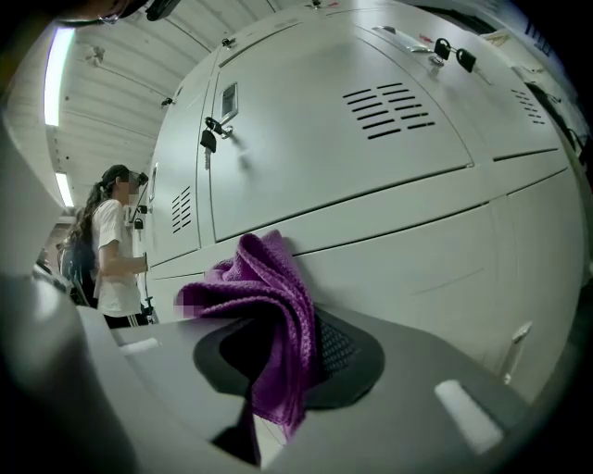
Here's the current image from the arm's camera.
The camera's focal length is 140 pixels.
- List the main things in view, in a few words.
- Cloth, lockers, keys, person, ceiling lights
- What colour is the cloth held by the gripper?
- Purple
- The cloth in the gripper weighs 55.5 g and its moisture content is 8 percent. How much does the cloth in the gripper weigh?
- The cloth weighs 55.5 g.
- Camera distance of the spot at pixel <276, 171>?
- 11.9 cm
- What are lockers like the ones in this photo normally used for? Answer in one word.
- Storage
